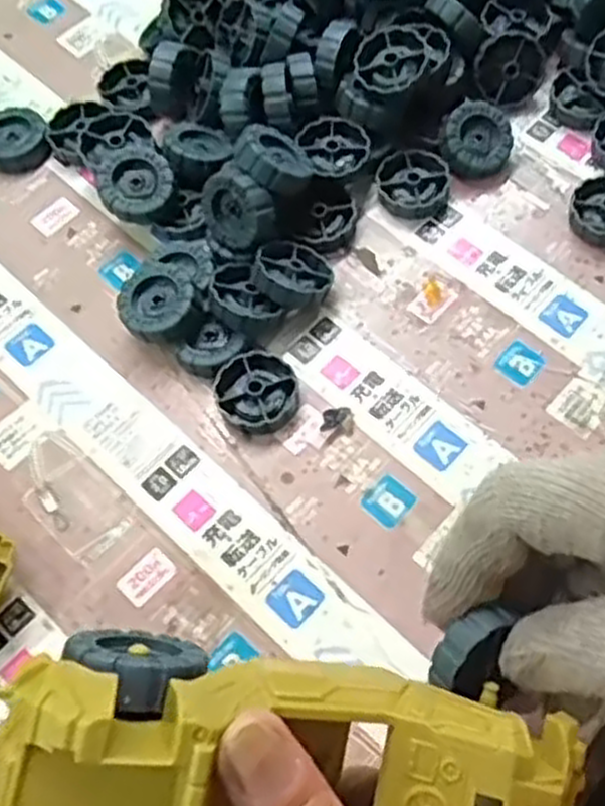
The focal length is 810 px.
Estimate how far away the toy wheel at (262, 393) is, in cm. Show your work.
Opposite edges: (213, 391), (300, 391)
True span ≈ 4.2 cm
Span in the image = 300 − 213 = 87 px
Distance = focal length × true span ÷ span in the image = 810 × 4.2 ÷ 87 = 39.1 cm
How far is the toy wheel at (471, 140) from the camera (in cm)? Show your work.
Opposite edges: (475, 99), (475, 181)
True span ≈ 4.5 cm
Span in the image = 181 − 99 = 82 px
Distance = focal length × true span ÷ span in the image = 810 × 4.5 ÷ 82 = 44.5 cm
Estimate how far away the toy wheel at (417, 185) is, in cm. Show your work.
Opposite edges: (374, 183), (451, 183)
True span ≈ 4.2 cm
Span in the image = 451 − 374 = 77 px
Distance = focal length × true span ÷ span in the image = 810 × 4.2 ÷ 77 = 44.2 cm
